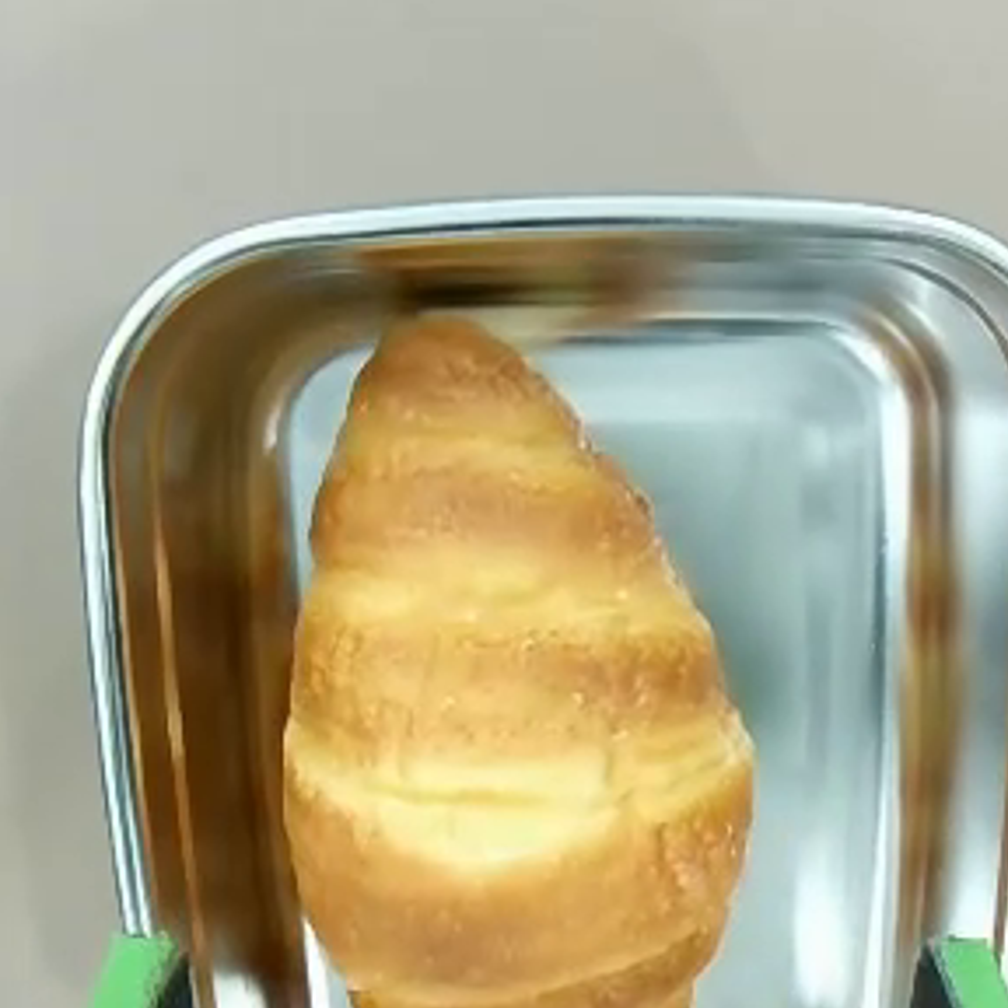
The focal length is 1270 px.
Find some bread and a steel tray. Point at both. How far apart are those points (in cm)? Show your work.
Bread: pixel (516, 736), depth ≈ 16.1 cm
Steel tray: pixel (848, 404), depth ≈ 19.6 cm
Offset across the image ≈ 7.2 cm
Depth offset = 19.6 - 16.1 = 3.5 cm
Distance = √(offset across the image² + depth offset²) = √(7.2² + 3.5²) = 8.0 cm
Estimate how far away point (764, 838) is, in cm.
21.5
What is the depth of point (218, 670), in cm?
18.4
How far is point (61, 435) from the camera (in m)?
0.203
